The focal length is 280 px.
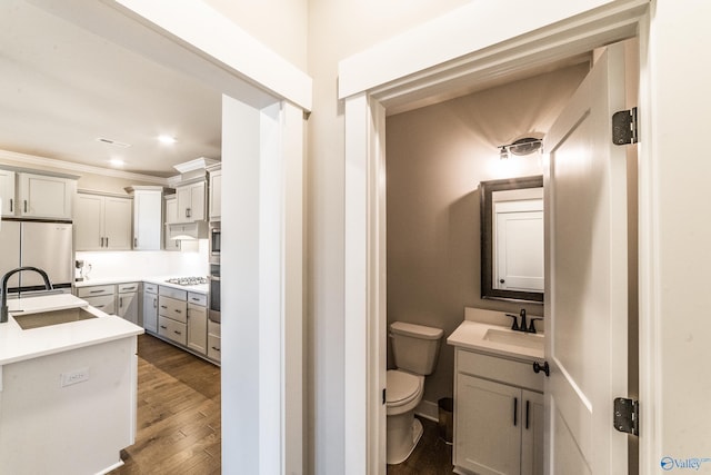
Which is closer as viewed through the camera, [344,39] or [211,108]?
[344,39]

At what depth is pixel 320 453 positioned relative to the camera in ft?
3.47

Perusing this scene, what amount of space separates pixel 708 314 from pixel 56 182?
5.68m

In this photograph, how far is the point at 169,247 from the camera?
454cm

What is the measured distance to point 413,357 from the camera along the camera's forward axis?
2.19m

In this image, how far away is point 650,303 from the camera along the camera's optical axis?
1.95 ft

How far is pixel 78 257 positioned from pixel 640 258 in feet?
20.2

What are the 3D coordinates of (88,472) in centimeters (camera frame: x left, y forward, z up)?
(171, 178, -150)

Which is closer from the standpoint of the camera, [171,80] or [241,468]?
[241,468]

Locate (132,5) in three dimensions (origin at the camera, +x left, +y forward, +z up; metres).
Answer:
(0.47, 0.59, 0.49)

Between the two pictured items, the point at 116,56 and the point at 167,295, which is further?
the point at 167,295

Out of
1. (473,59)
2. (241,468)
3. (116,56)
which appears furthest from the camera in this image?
(116,56)

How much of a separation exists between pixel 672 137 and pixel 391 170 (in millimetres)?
2099

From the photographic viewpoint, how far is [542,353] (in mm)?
1583

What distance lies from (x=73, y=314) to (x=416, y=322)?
118 inches

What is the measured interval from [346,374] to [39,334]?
2.13 m

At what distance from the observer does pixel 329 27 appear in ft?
3.50

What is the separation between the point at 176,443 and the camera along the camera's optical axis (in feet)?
6.85

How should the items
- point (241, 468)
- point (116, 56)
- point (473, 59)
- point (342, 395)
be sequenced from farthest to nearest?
point (116, 56)
point (241, 468)
point (342, 395)
point (473, 59)

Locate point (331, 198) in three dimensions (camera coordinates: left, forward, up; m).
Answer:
(0.09, 1.04, 0.15)

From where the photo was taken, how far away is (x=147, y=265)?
4.96 meters

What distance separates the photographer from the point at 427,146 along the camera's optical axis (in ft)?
7.82

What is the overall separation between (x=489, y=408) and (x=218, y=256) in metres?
3.03
